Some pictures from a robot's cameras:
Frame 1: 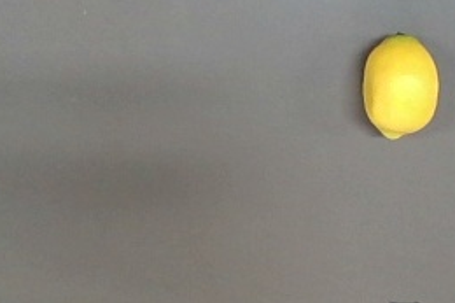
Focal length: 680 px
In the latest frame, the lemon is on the right.
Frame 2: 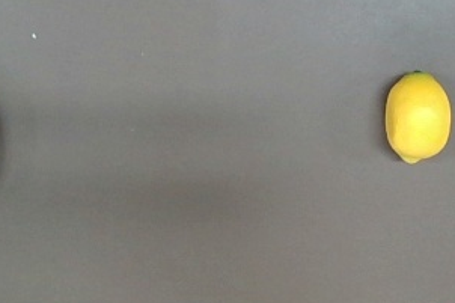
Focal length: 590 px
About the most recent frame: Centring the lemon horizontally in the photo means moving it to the left.
